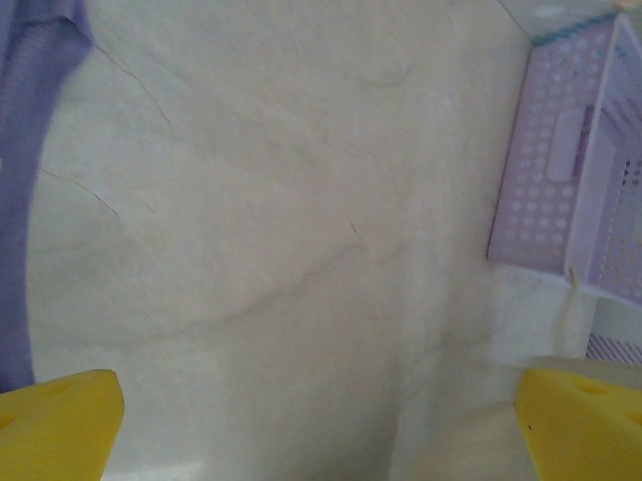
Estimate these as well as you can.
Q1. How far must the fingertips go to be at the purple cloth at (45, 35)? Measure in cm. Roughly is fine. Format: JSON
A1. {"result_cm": 18}

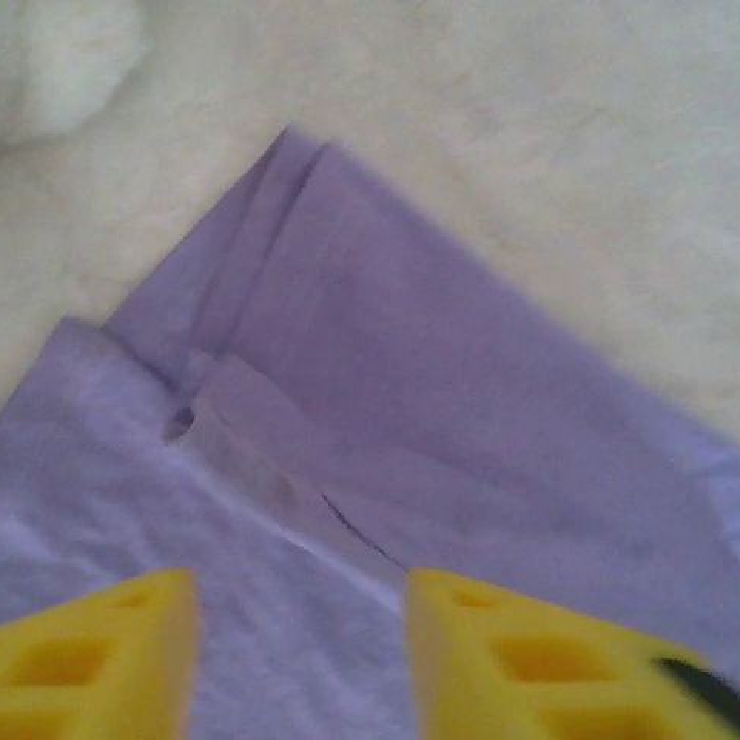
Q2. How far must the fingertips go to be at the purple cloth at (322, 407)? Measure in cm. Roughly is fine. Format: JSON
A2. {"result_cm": 12}

